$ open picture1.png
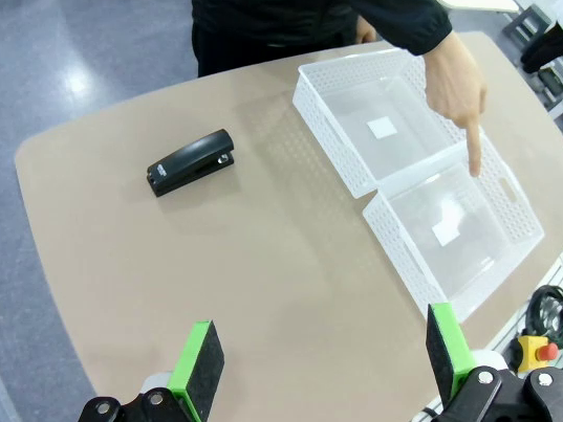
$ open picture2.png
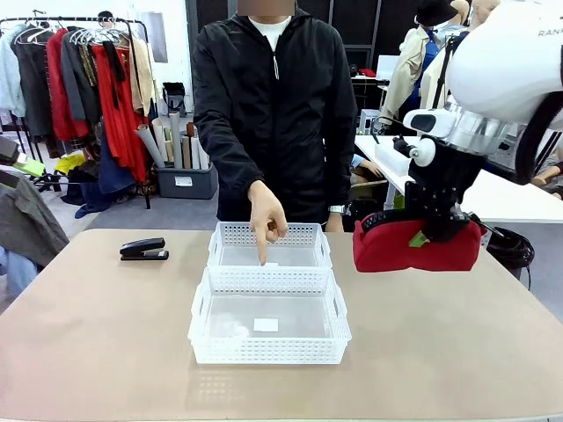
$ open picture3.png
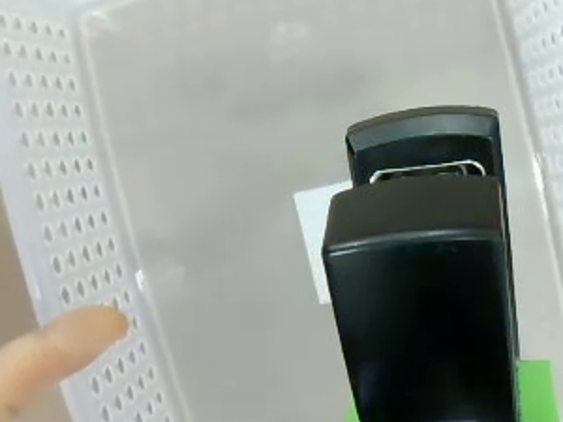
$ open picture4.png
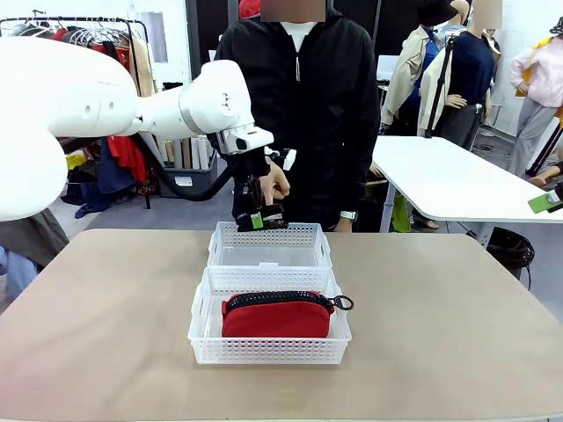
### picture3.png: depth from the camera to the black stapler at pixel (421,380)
Approx. 10.2 centimetres

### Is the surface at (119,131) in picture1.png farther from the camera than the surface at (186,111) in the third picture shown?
Yep

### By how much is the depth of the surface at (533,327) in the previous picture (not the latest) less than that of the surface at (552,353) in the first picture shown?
31.9 centimetres

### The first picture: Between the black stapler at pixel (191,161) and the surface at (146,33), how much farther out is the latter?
Approx. 127.5 centimetres

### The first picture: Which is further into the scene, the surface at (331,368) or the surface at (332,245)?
The surface at (332,245)

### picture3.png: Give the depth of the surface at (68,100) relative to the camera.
Approx. 28.1 centimetres

